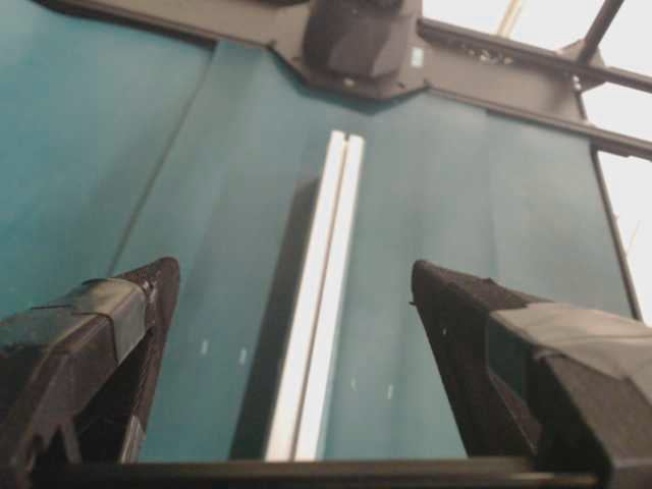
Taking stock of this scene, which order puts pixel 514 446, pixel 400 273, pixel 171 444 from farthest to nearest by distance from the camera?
pixel 400 273 → pixel 171 444 → pixel 514 446

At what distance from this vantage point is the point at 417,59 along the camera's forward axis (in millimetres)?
754

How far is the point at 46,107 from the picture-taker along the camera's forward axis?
617mm

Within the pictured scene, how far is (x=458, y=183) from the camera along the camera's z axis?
65.8 centimetres

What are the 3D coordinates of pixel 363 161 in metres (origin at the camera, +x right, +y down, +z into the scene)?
(0.049, -0.079, 0.650)

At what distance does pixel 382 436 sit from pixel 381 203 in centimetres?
23.7

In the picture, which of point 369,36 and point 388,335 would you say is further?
point 369,36

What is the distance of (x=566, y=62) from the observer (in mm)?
817

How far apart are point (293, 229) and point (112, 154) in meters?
0.181

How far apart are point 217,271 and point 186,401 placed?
0.117 meters

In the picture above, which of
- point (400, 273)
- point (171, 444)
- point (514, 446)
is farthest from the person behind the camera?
point (400, 273)

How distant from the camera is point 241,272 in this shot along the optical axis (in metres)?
0.529

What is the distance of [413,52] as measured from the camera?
760 millimetres

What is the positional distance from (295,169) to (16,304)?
27.7 cm

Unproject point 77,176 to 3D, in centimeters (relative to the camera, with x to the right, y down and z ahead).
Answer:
(-20.6, -5.5, 56.4)

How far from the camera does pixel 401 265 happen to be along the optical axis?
569mm

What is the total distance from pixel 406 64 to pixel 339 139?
0.531 ft

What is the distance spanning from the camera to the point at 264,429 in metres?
0.443

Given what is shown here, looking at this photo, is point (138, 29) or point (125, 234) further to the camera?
point (138, 29)

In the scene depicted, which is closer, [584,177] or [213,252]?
[213,252]

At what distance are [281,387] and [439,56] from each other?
0.502 meters

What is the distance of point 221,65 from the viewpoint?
70.3 cm

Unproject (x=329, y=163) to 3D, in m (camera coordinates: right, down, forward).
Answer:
(0.014, -0.073, 0.616)
